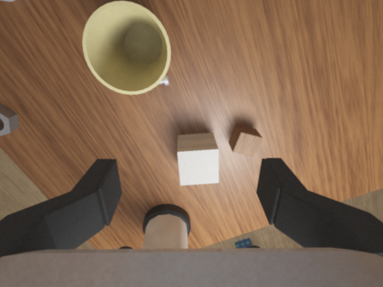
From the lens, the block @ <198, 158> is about 31.6 centimetres away.
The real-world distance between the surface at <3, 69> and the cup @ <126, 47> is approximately 17.0 centimetres.
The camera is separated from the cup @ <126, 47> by 29.7 centimetres.
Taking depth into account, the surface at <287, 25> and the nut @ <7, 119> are 39.8 centimetres apart.
